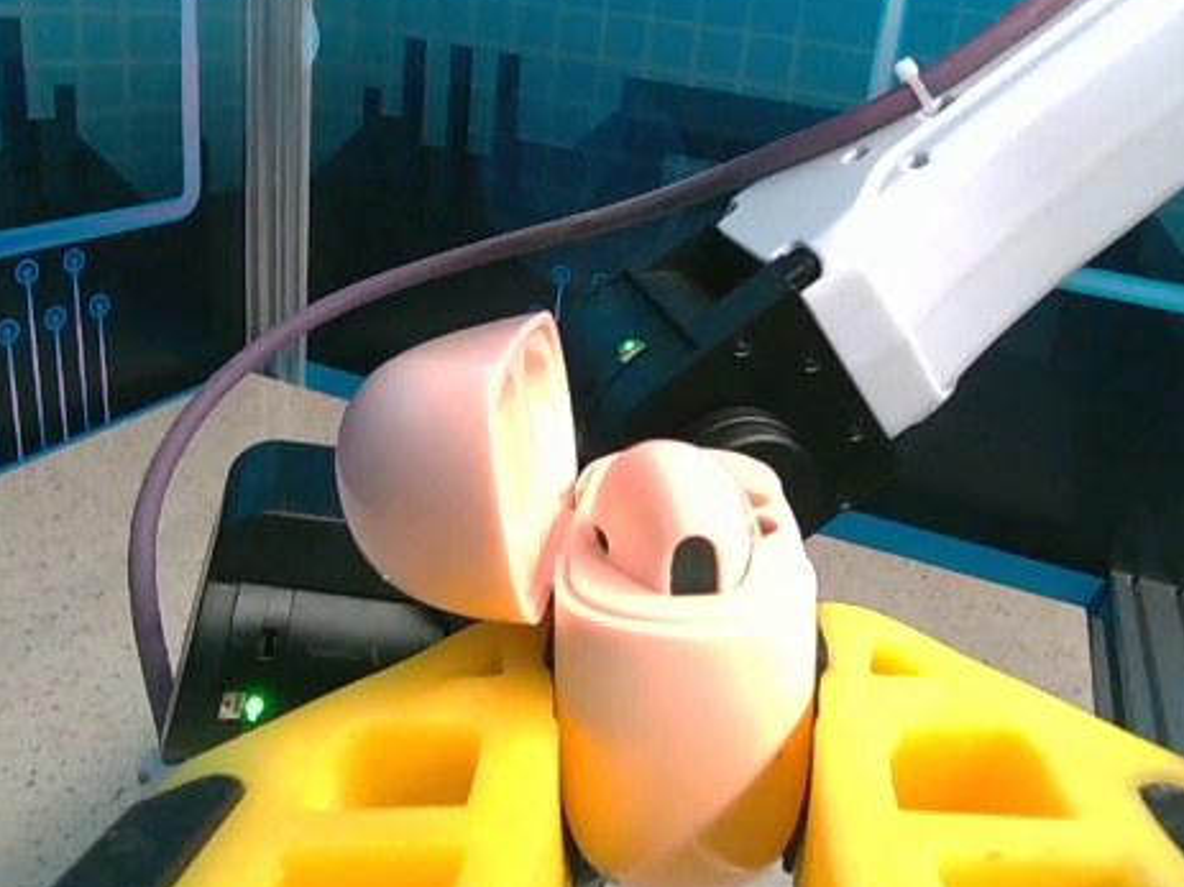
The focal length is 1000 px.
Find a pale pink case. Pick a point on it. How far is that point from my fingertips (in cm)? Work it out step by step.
Where the fingertips would meet: pixel (685, 673), depth ≈ 9.3 cm
Pale pink case: pixel (681, 691), depth ≈ 6.8 cm
Forward = object depth - fingertip depth = 6.8 - 9.3 = -2.5 cm
Right of the fingertips ≈ -0.1 cm
Down from the fingertips ≈ -0.8 cm
Distance = sqrt(forward^2 + right^2 + down^2) = sqrt((-2.5)^2 + (-0.1)^2 + (-0.8)^2) = 2.6 cm
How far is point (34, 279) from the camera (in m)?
0.688
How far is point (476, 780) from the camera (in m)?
0.065
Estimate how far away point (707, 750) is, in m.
0.069
